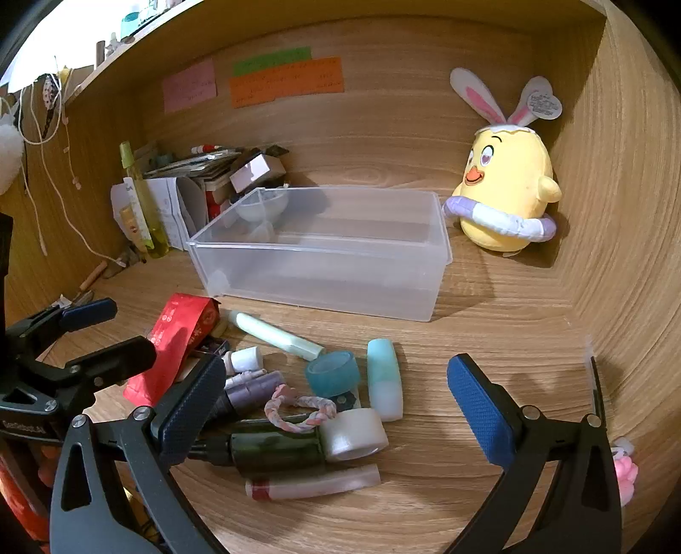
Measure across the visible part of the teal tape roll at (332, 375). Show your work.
Real span ≈ 3.7 cm
Edge pixels: (307, 382), (357, 365)
Span in the image = sqrt((357 - 307)^2 + (382 - 365)^2) = 53 px
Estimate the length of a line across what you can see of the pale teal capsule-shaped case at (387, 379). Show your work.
Real span ≈ 2.5 cm
Edge pixels: (367, 381), (401, 378)
Span in the image = sqrt((401 - 367)^2 + (381 - 378)^2) = 34 px
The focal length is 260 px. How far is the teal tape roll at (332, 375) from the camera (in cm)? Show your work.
Distance from the camera = focal length * real span / span in the image = 260 * 3.7 / 53 = 18.2 cm
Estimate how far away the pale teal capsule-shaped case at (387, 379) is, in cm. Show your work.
Distance from the camera = focal length * real span / span in the image = 260 * 2.5 / 34 = 19.1 cm
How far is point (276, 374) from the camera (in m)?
0.189
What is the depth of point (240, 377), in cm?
18.9
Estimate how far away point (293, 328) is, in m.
0.250
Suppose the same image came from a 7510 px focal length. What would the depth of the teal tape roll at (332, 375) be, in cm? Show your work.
Distance from the camera = focal length * real span / span in the image = 7510 * 3.7 / 53 = 524.3 cm
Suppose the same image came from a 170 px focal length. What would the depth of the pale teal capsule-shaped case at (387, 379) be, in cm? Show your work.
Distance from the camera = focal length * real span / span in the image = 170 * 2.5 / 34 = 12.5 cm
